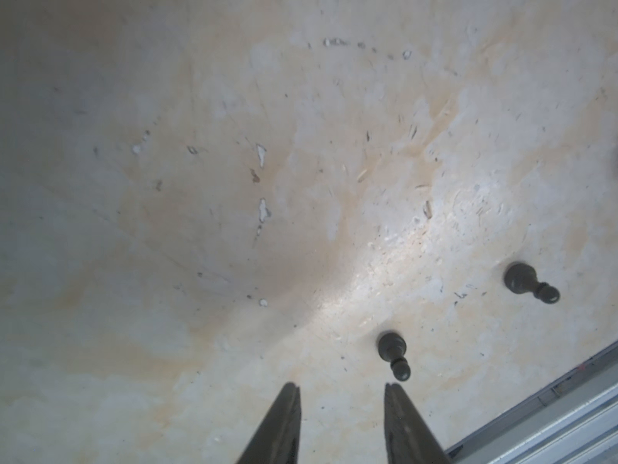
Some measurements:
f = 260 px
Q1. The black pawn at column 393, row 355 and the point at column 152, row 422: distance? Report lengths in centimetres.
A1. Straight line: 13.1 cm.

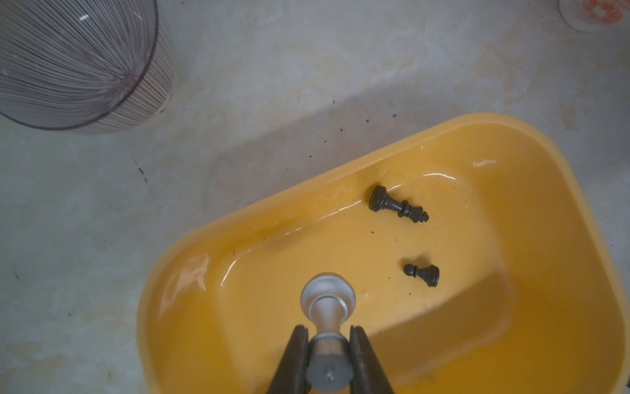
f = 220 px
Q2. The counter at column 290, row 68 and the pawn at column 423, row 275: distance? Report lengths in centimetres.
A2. Straight line: 18.7 cm.

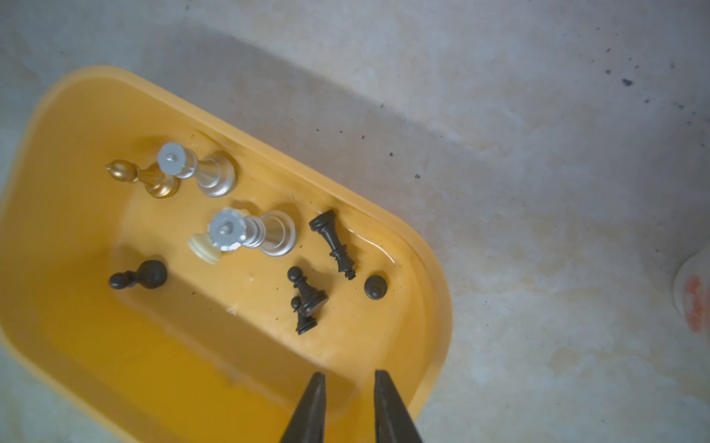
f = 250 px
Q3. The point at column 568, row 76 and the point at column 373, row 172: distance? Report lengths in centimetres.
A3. Straight line: 13.6 cm.

